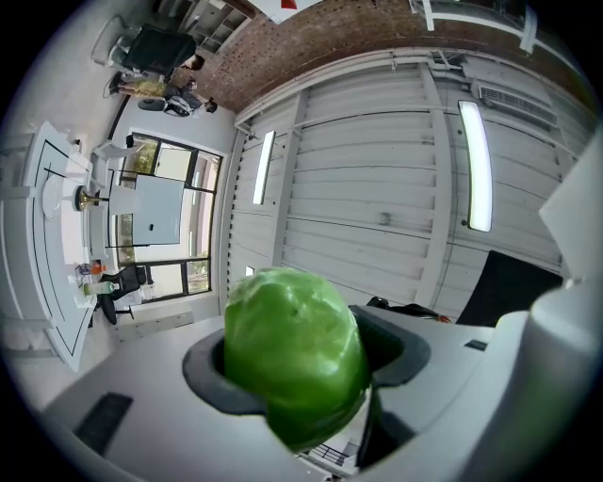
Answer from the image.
Input: Depth-wise, which is further back, the spot at (300,232) or the spot at (190,227)?
Output: The spot at (190,227)
Input: which one is more distant the spot at (207,157) or the spot at (351,244)
Output: The spot at (207,157)
Input: Is the spot at (365,291) farther from the camera than the spot at (399,262), or is it the other way around?
Output: The spot at (365,291)
Input: Any idea how far the spot at (190,227) is from the spot at (351,244) in feet?
Output: ~10.4 ft
Input: So how far away from us is the spot at (210,205) in this picture in feet?
Output: ~9.3 ft
